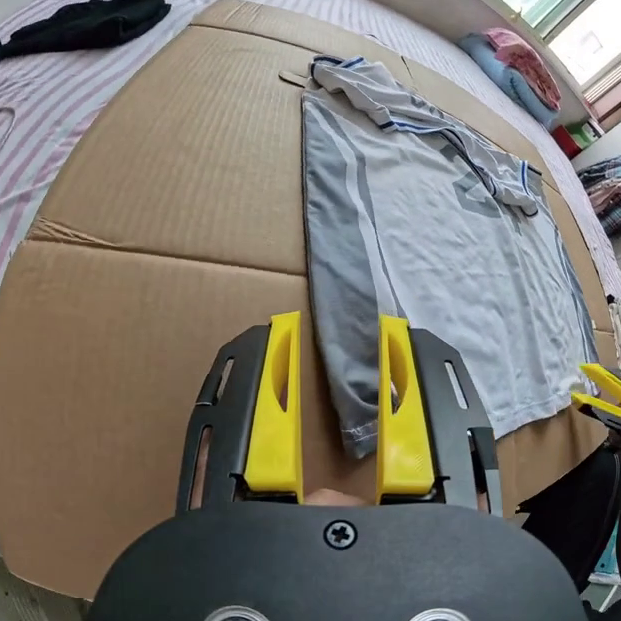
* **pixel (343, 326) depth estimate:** 320 mm
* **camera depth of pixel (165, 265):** 280 mm
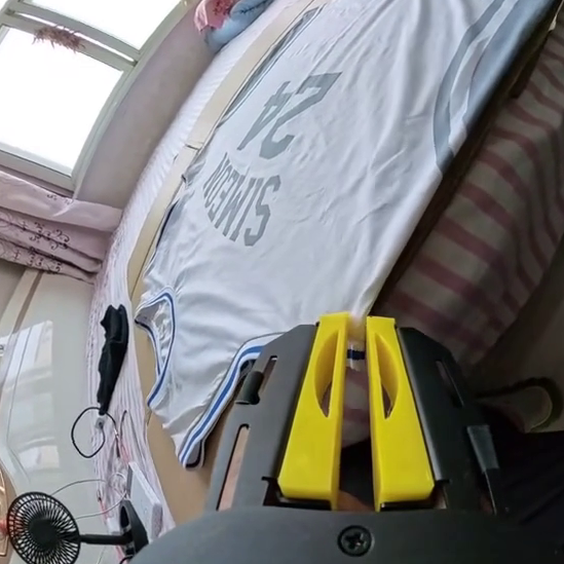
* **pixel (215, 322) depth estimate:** 527 mm
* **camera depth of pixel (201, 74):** 2669 mm
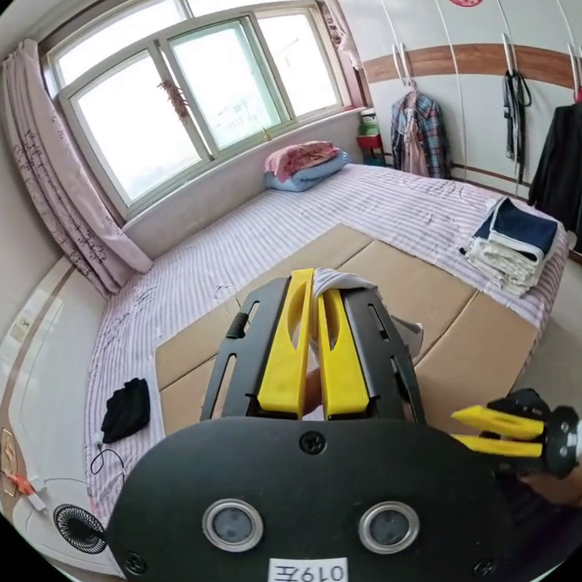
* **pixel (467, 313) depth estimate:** 825 mm
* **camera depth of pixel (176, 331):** 1554 mm
